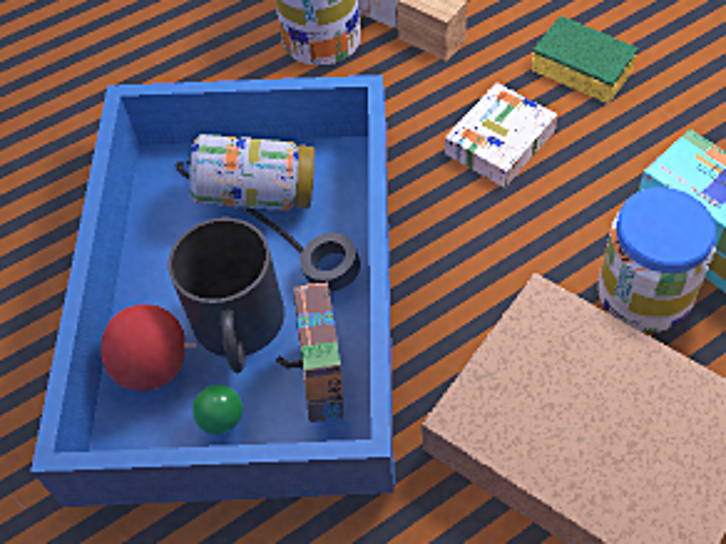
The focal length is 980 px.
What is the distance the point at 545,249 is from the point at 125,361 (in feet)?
1.248

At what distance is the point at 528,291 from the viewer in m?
0.813

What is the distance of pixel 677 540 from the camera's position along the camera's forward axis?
69.5 cm

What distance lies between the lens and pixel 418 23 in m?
1.011

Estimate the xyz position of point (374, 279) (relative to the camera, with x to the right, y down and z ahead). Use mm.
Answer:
(10, 6, 801)

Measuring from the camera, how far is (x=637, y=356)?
0.774m

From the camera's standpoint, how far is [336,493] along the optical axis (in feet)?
2.558

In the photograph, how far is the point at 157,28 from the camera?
1.082 meters

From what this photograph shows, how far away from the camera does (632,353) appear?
776mm

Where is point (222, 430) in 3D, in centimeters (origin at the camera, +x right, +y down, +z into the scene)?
(-11.0, 12.6, 79.5)

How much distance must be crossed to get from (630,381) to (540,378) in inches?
2.76

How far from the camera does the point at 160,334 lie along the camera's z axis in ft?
2.613

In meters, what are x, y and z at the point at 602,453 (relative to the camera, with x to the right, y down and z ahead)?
(0.181, 0.136, 0.733)

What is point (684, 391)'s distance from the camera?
2.478 ft
